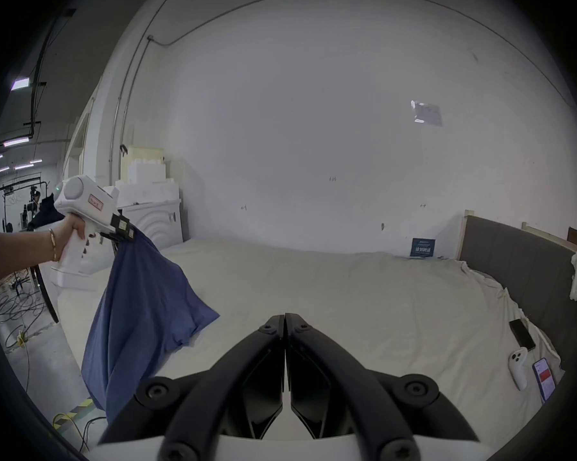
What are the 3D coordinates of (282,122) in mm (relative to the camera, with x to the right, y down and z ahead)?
(-40, -754, 1129)

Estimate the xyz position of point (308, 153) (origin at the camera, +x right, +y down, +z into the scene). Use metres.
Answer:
(0.128, -0.503, 1.129)

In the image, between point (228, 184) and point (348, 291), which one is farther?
point (228, 184)

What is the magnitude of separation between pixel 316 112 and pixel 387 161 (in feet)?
1.845

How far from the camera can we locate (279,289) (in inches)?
26.18

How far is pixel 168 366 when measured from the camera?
28.0cm

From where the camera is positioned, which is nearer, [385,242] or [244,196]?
[385,242]

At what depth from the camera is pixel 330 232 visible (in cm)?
117.8

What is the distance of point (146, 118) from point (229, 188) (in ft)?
5.526

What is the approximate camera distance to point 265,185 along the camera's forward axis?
125.7 cm

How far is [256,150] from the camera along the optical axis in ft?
4.026

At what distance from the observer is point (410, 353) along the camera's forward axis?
0.315m

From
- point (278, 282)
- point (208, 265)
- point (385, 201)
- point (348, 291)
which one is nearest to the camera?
point (348, 291)

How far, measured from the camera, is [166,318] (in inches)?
13.93

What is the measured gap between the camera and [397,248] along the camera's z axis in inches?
41.75

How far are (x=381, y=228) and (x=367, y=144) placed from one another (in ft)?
1.789

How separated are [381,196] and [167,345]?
4.066ft

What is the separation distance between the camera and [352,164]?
1.059 metres

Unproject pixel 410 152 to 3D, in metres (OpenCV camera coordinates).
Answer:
(0.767, -0.503, 0.924)

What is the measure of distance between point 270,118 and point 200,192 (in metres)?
0.834

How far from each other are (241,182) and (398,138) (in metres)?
1.133

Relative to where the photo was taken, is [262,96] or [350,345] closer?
[350,345]

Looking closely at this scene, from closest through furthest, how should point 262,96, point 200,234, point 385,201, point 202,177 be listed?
point 385,201 < point 262,96 < point 202,177 < point 200,234
